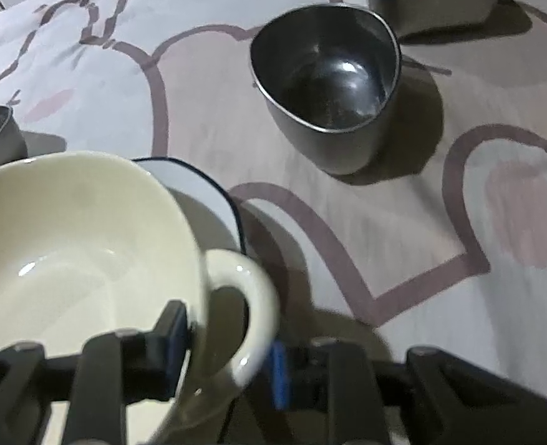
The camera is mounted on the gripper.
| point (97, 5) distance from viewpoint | 44 cm |
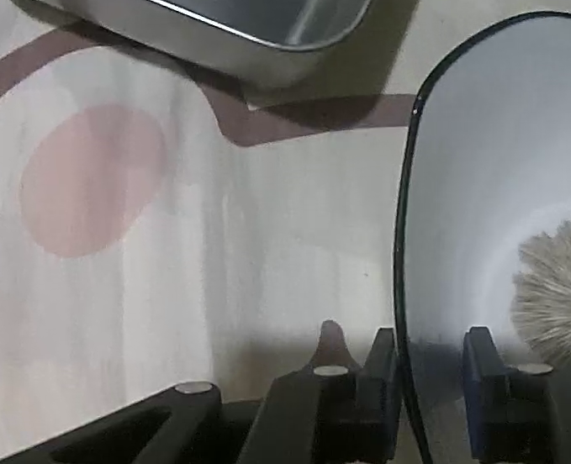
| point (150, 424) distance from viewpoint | 9 cm |
